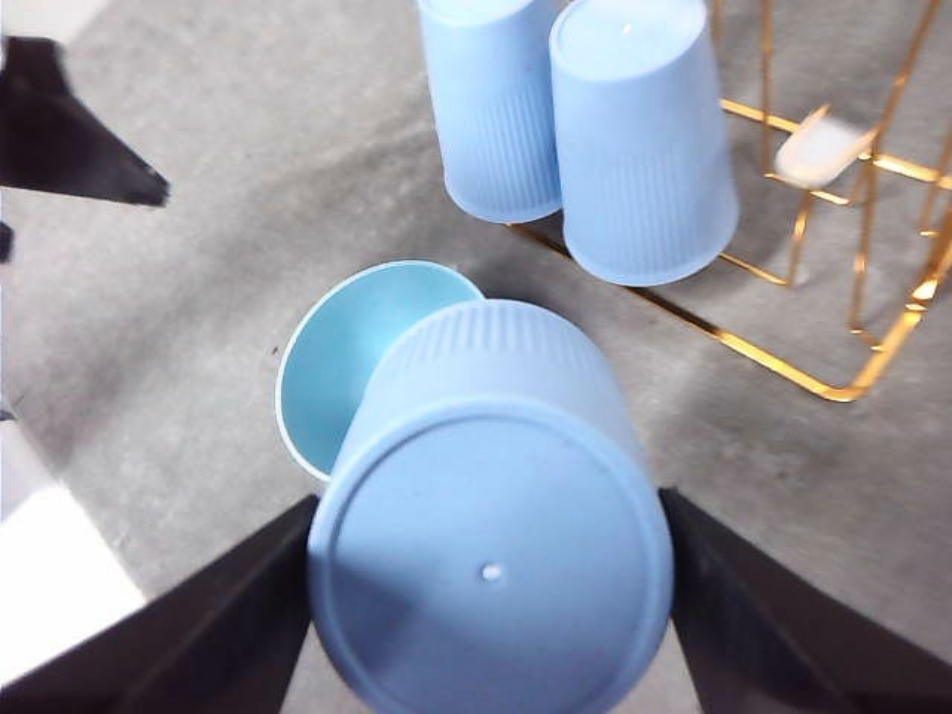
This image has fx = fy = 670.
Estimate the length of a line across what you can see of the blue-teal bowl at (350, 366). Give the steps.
Real span ≈ 11.2 cm
Edge pixels: (282, 436), (430, 262)
Span in the image = √((430 − 282)² + (436 − 262)²) = 228 px
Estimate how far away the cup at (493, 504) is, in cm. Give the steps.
Real span ≈ 4.9 cm
Edge pixels: (320, 504), (659, 504)
Span in the image = 659 − 320 = 339 px
Depth = focal length × real span ÷ span in the image = 670 × 4.9 ÷ 339 = 9.7 cm
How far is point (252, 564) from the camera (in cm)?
9.5
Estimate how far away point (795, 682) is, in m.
0.075
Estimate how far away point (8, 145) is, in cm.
24.0
